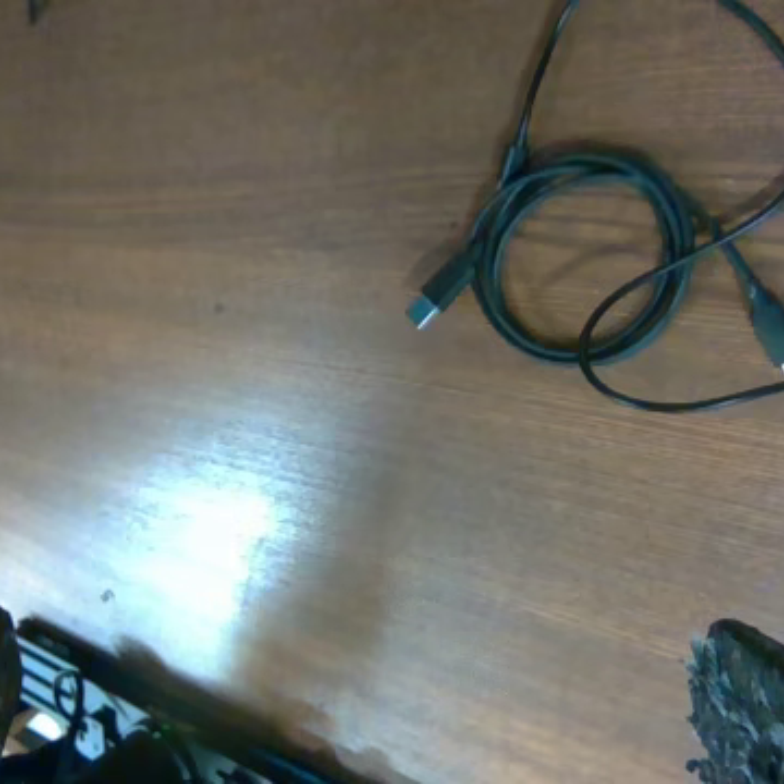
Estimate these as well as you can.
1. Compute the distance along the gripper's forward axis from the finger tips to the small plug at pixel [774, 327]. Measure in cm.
Around 17.8 cm to go.
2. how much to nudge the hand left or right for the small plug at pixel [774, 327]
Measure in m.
0.152 m right.
